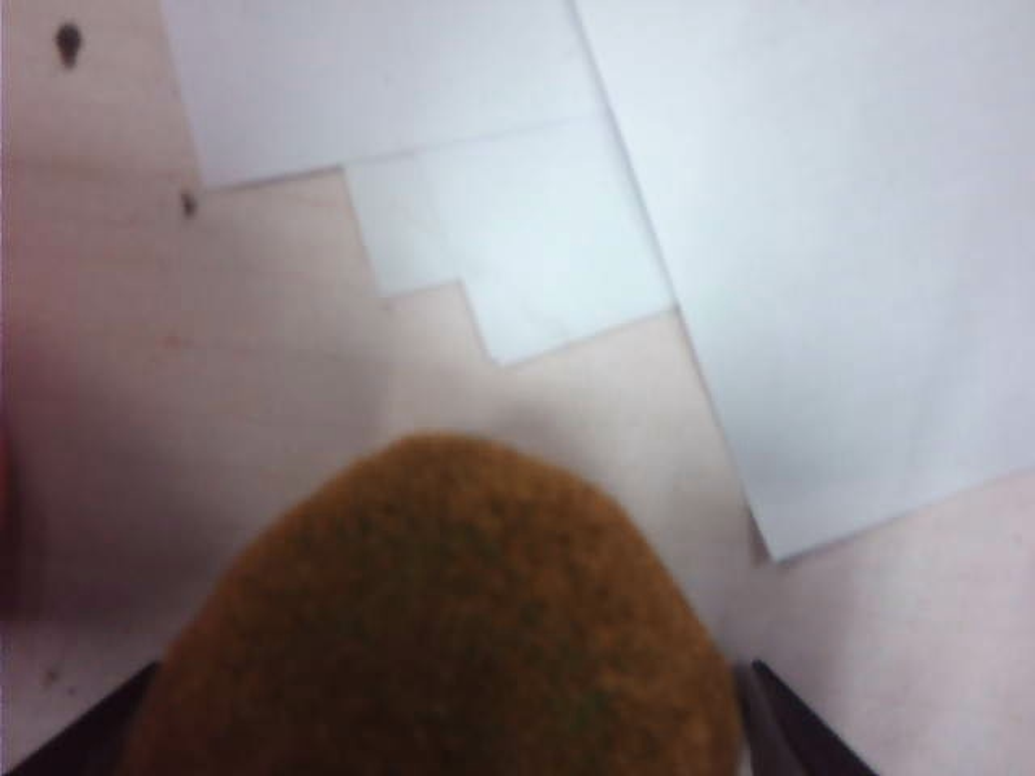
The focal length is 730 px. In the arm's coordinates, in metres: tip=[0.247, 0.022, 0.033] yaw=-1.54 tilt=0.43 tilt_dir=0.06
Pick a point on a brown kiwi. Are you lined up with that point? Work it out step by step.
Brown kiwi: pixel (435, 615)
Spot straight below the gripper: (458, 671)
Offset right in the picture ≈ -0.003 m
Offset up in the picture ≈ 0.007 m
Picture right, in the arm's axes = (cos(yaw), sin(yaw)) = (cos(-1.54), sin(-1.54)) = (0.031, -1.000)
Picture up, in the arm's axes = (-sin(yaw), cos(yaw)) = (1.000, 0.031)
Move = offset right × picture right + offset up × picture up = -0.003 × (0.031, -1.000) + 0.007 × (1.000, 0.031) = (0.007, 0.003) m
New position = tip + move = (0.247, 0.022) + (0.007, 0.003) = (0.254, 0.025) m
Distance to move = √(0.007² + 0.003²) = 0.008 m
Lined up (within 0.02 m)? 0.008 < 0.02, so yes
